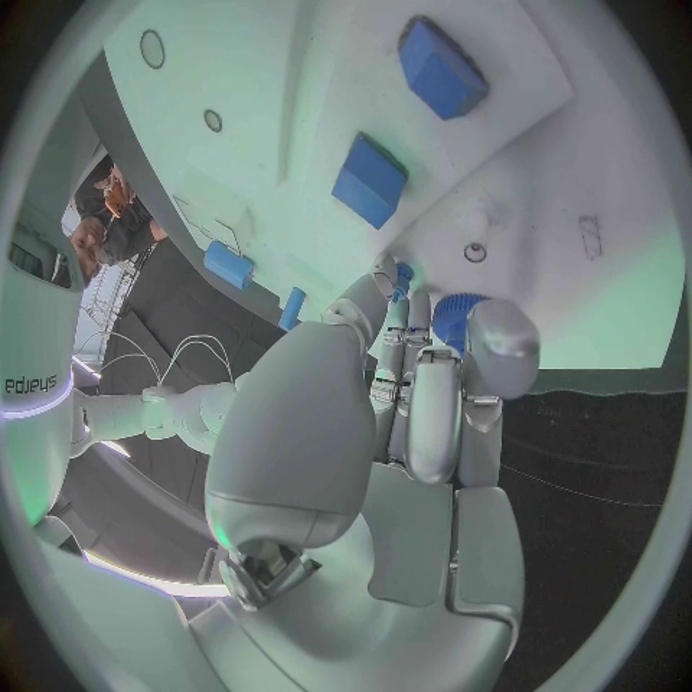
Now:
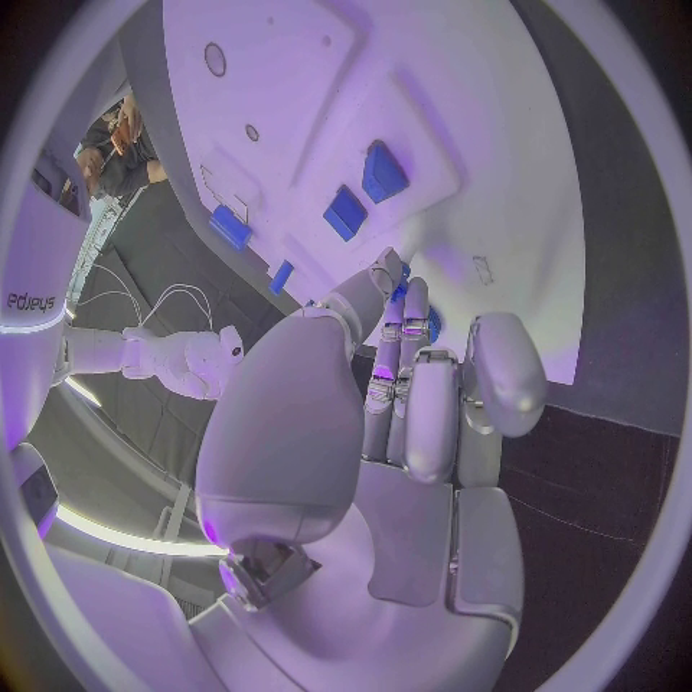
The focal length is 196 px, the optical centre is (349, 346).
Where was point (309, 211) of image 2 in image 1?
[312, 206]
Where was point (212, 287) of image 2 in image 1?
[232, 330]
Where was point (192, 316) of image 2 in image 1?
[216, 363]
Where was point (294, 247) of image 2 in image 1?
[302, 269]
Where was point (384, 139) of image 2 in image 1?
[425, 13]
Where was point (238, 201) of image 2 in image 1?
[222, 226]
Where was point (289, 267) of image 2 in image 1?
[300, 294]
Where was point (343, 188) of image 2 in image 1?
[361, 137]
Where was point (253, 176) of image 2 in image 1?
[232, 188]
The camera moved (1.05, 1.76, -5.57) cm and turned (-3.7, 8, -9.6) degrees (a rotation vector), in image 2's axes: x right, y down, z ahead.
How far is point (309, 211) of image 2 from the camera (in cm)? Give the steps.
Match in image 1: (312, 206)
Lens distortion: too large to triangulate
Estimated depth: about 15.2 cm
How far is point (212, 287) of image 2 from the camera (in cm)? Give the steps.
Match in image 1: (232, 330)
Lens distortion: too large to triangulate
Estimated depth: about 110.1 cm
